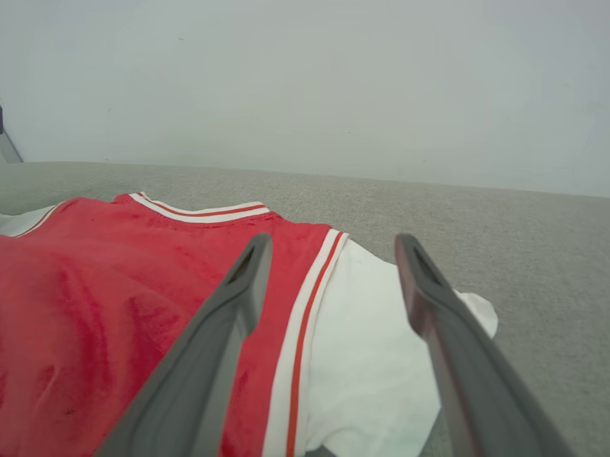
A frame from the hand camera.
> Can you tell how far the pale wall seen at (330, 83) is from the camera in cm? Reply in plain English.
The photo places the pale wall seen at (330, 83) at a depth of 49.6 cm.
> is the spot at pixel (44, 231) more distant from the lens than the spot at pixel (96, 411)
yep
> Calculate the distance from the spot at pixel (9, 182) to the spot at pixel (527, 250). Report lengths in cm. Reply in plain English.
As the crow flies, the spot at pixel (9, 182) to the spot at pixel (527, 250) is 64.0 cm.
> Range to the spot at pixel (384, 351) in cm? Reply in plain English.
The spot at pixel (384, 351) has a depth from the camera of 17.7 cm.
> Estimate depth: the spot at pixel (53, 61). Report lengths in cm. Reply in plain English.
The spot at pixel (53, 61) is at a depth of 62.1 cm.
